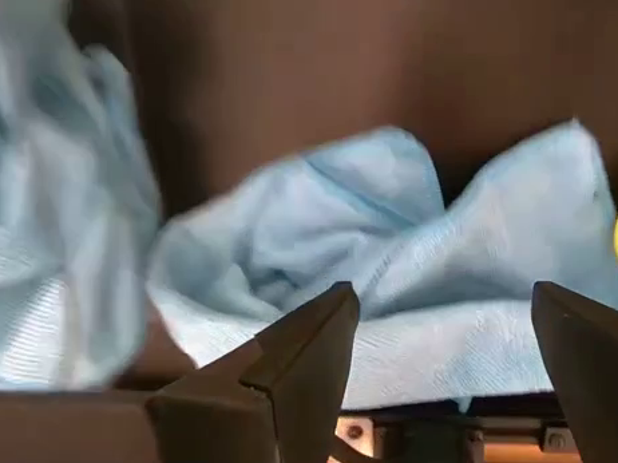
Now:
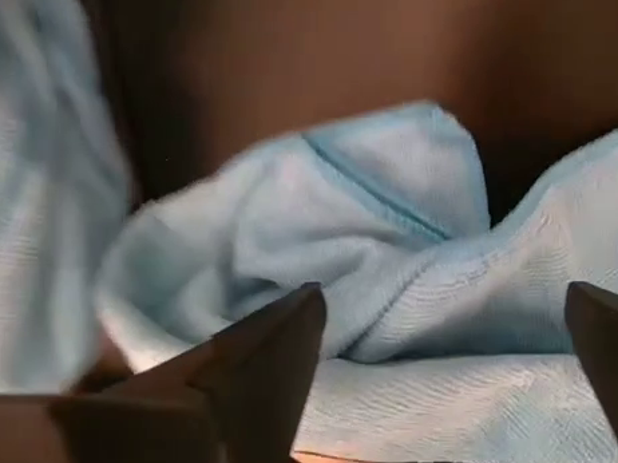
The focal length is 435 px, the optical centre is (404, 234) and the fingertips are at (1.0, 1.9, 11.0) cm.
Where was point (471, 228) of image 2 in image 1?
[431, 217]
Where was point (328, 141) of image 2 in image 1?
[322, 161]
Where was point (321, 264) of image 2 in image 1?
[322, 253]
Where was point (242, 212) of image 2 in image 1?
[257, 219]
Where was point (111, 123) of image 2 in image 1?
[148, 157]
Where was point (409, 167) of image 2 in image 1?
[384, 176]
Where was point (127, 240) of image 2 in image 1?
[166, 247]
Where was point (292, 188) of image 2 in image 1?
[296, 198]
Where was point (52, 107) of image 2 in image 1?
[113, 150]
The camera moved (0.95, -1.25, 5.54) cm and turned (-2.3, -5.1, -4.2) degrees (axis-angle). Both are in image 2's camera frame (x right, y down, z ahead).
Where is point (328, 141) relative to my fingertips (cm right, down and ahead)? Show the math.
Same point in image 1: (322, 161)
Lens distortion: small
Corrected for the turn = (322, 161) rotated by (2.3, 5.1, 4.2) degrees = (367, 140)
Disparity in x = 367 - 328 = 39 px
Pixels from centre = 367 - 404 = -37 px
Depth = (focal length * move right - pixels from centre * move ahead) / disparity = (435 * 0.95 - (-37) * 5.54) / 39 = (413.25 - (-204.98)) / 39 = 618.23 / 39 = 15.9 cm
Right of the camera = (x - centre x) * depth / focal length = (328 - 404) * 15.9 / 435 = -2.8 cm
Down from the camera = (y - centre y) * depth / focal length = (141 - 234) * 15.9 / 435 = -3.4 cm
Offset = (right, down, depth) - fingertips = (-2.8, -3.4, 15.9) - (1.0, 1.9, 11.0) = (-3.8, -5.3, 4.9) cm
Would closing now pinch that exact spot? no
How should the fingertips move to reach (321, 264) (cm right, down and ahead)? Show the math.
Same point in image 1: (322, 253)
Lens distortion: small
Corrected for the turn = (322, 253) rotated by (2.3, 5.1, 4.2) degrees = (361, 231)
Disparity in x = 361 - 321 = 40 px
Pixels from centre = 361 - 404 = -43 px
Depth = (focal length * move right - pixels from centre * move ahead) / disparity = (435 * 0.95 - (-43) * 5.54) / 40 = (413.25 - (-238.22)) / 40 = 651.47 / 40 = 16.3 cm
Right of the camera = (x - centre x) * depth / focal length = (321 - 404) * 16.3 / 435 = -3.1 cm
Down from the camera = (y - centre y) * depth / focal length = (264 - 234) * 16.3 / 435 = 1.1 cm
Offset = (right, down, depth) - fingertips = (-3.1, 1.1, 16.3) - (1.0, 1.9, 11.0) = (-4.1, -0.8, 5.3) cm
Would closing now pinch that exact spot? no
